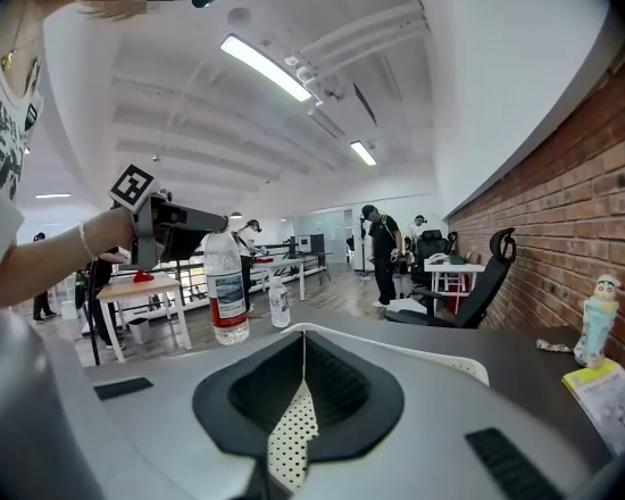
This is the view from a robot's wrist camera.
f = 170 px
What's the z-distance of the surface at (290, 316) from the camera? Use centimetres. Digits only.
73.9
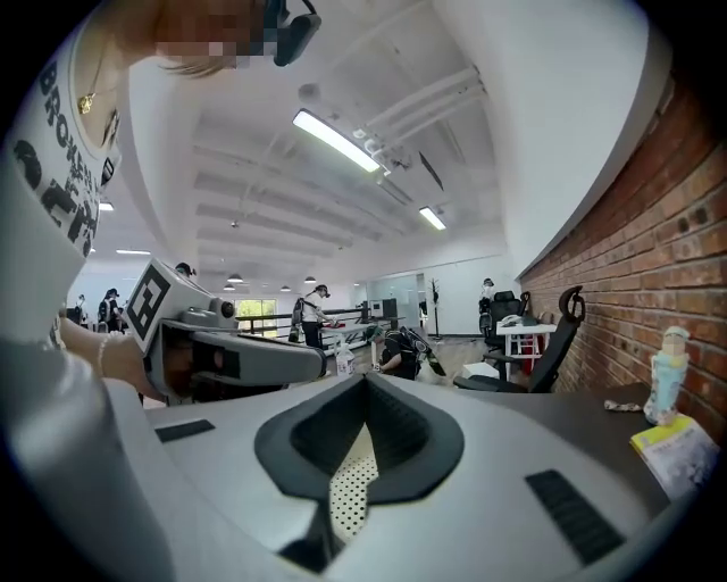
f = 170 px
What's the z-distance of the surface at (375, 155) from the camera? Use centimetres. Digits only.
163.8
